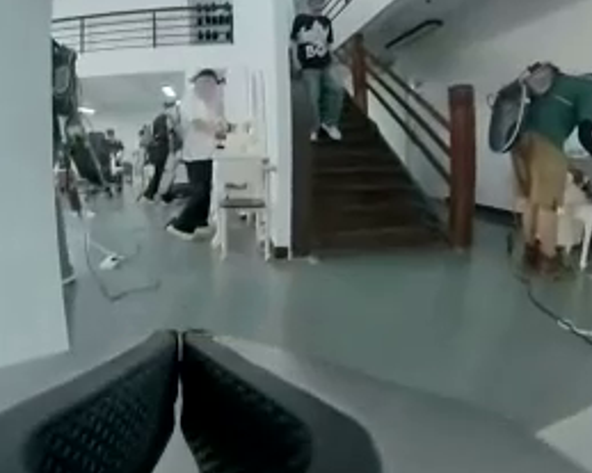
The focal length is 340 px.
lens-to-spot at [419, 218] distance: 3.23 meters
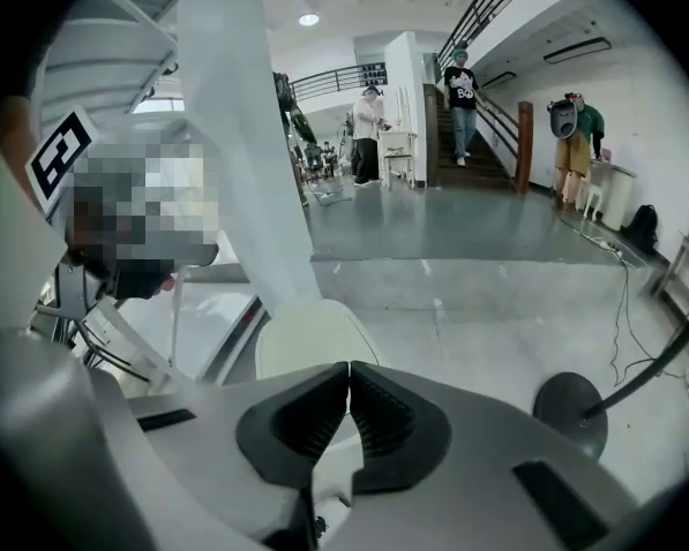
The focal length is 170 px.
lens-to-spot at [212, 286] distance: 0.96 meters
